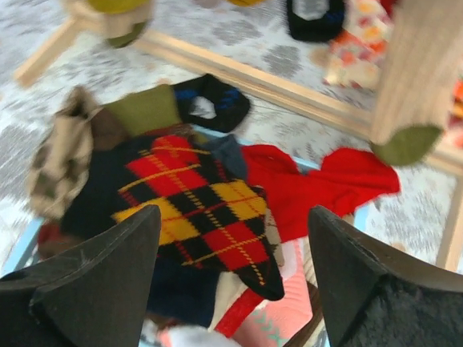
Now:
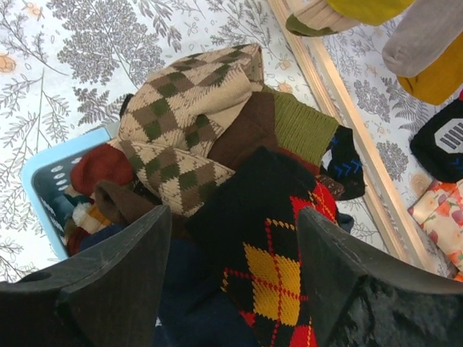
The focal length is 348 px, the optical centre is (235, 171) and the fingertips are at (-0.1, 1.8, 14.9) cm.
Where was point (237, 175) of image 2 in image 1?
[90, 178]
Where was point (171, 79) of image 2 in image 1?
[39, 155]
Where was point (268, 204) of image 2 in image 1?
[115, 181]
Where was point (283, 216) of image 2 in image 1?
[128, 180]
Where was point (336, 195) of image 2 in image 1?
[186, 134]
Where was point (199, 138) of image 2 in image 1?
[78, 174]
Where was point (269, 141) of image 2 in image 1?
[121, 139]
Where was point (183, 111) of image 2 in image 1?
[52, 168]
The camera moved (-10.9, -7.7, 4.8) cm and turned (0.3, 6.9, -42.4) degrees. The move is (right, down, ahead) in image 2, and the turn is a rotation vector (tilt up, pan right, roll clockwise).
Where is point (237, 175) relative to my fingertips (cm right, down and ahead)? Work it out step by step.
Match in image 1: (90, 178)
Lens distortion: small
Corrected for the turn = (90, 178) rotated by (-0.3, -6.9, 42.4) degrees = (77, 60)
Parallax in x = 77 − 237 = -160 px
Pixels from centre = 77 − 235 = -158 px
Depth = (focal length × move right − pixels from centre × move ahead) ÷ parallax = (348 × (-10.9) − (-158) × 4.8) ÷ (-160) = (-3793.2 − (-758.4)) ÷ (-160) = -3034.8 ÷ (-160) = 19.0 cm
Right of the camera = (x − centre x) × depth ÷ focal length = (237 − 235) × 19.0 ÷ 348 = 0.1 cm
Down from the camera = (y − centre y) × depth ÷ focal length = (175 − 171) × 19.0 ÷ 348 = 0.2 cm
From the fingertips = (right, down, depth) − fingertips = (0.1, 0.2, 19.0) − (-0.1, 1.8, 14.9) = (0.2, -1.6, 4.1) cm
Would closing now pinch that exact spot? no
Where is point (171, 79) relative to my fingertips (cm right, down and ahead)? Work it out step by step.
Match in image 1: (39, 155)
Lens distortion: small
Corrected for the turn = (39, 155) rotated by (-0.3, -6.9, 42.4) degrees = (52, 3)
Parallax in x = 52 − 171 = -119 px
Pixels from centre = 52 − 235 = -183 px
Depth = (focal length × move right − pixels from centre × move ahead) ÷ parallax = (348 × (-10.9) − (-183) × 4.8) ÷ (-119) = (-3793.2 − (-878.4)) ÷ (-119) = -2914.8 ÷ (-119) = 24.5 cm
Right of the camera = (x − centre x) × depth ÷ focal length = (171 − 235) × 24.5 ÷ 348 = -4.5 cm
Down from the camera = (y − centre y) × depth ÷ focal length = (79 − 171) × 24.5 ÷ 348 = -6.5 cm
From the fingertips = (right, down, depth) − fingertips = (-4.5, -6.5, 24.5) − (-0.1, 1.8, 14.9) = (-4.4, -8.3, 9.6) cm
Would closing now pinch that exact spot? no
